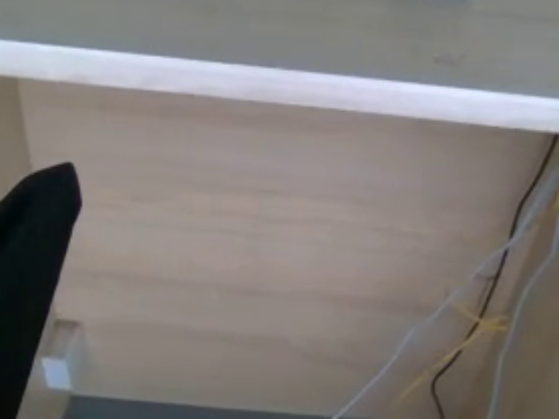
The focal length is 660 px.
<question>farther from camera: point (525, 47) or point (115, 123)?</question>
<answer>Point (115, 123).</answer>
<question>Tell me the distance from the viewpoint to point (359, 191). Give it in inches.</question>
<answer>34.4 inches.</answer>
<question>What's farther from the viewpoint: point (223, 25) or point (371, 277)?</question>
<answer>Point (371, 277).</answer>
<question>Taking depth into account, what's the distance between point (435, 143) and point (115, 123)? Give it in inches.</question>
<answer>15.9 inches.</answer>
